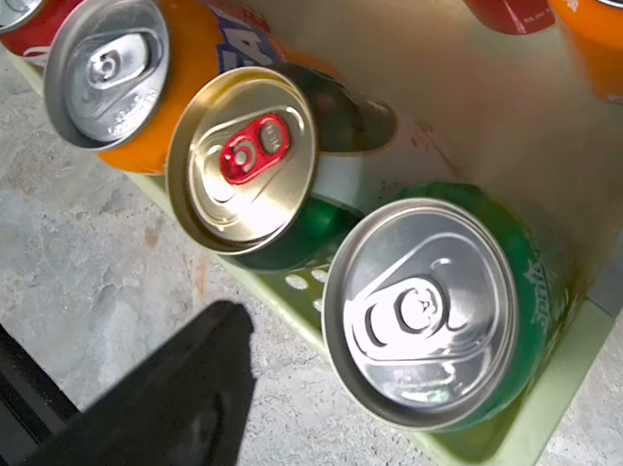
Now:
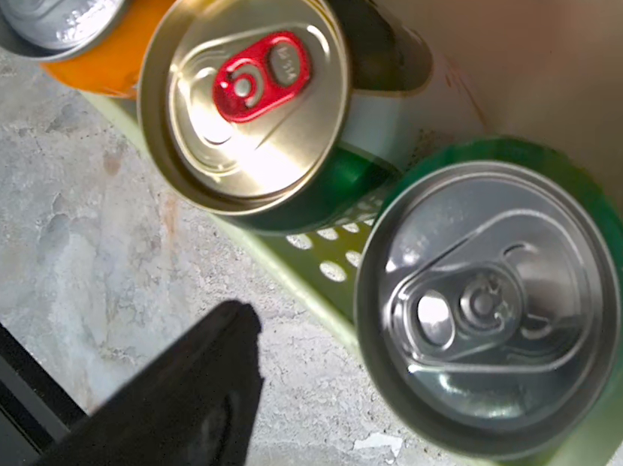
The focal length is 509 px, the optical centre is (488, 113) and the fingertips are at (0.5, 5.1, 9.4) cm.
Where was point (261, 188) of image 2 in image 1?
[254, 234]
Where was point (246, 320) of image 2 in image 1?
[236, 322]
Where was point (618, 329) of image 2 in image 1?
[516, 321]
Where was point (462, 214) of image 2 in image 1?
[400, 240]
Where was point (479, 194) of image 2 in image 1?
[413, 224]
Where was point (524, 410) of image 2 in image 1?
[451, 392]
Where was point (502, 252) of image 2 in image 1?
[430, 267]
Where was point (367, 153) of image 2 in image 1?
[335, 201]
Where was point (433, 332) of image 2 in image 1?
[381, 335]
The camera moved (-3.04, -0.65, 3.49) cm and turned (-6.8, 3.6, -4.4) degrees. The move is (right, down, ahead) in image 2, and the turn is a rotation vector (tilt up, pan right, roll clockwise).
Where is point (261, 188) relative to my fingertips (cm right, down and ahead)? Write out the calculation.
Same point in image 1: (254, 234)
Lens distortion: small
Corrected for the turn = (254, 234) rotated by (6.8, -3.6, 4.4) degrees = (213, 155)
Shift in x = 213 − 261 = -48 px
Pixels from centre = 213 − 488 = -275 px
Depth = (focal length × move right − pixels from centre × move ahead) / shift = (509 × (-3.04) − (-275) × 3.49) / (-48) = (-1547.36 − (-959.75)) / (-48) = -587.61 / (-48) = 12.2 cm
Right of the camera = (x − centre x) × depth / focal length = (261 − 488) × 12.2 / 509 = -5.4 cm
Down from the camera = (y − centre y) × depth / focal length = (188 − 113) × 12.2 / 509 = 1.8 cm
From the fingertips = (right, down, depth) − fingertips = (-5.4, 1.8, 12.2) − (0.5, 5.1, 9.4) = (-5.9, -3.3, 2.8) cm
Would closing now pinch that exact spot? no
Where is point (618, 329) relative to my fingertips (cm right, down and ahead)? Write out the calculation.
Same point in image 1: (516, 321)
Lens distortion: small
Corrected for the turn = (516, 321) rotated by (6.8, -3.6, 4.4) degrees = (470, 254)
Shift in x = 470 − 618 = -148 px
Pixels from centre = 470 − 488 = -18 px
Depth = (focal length × move right − pixels from centre × move ahead) / shift = (509 × (-3.04) − (-18) × 3.49) / (-148) = (-1547.36 − (-62.82)) / (-148) = -1484.54 / (-148) = 10.0 cm
Right of the camera ≈ 2.6 cm
Down from the camera ≈ 4.0 cm
From the fingertips = (right, down, depth) − fingertips = (2.6, 4.0, 10.0) − (0.5, 5.1, 9.4) = (2.1, -1.1, 0.6) cm
Would closing now pinch that exact spot? maybe
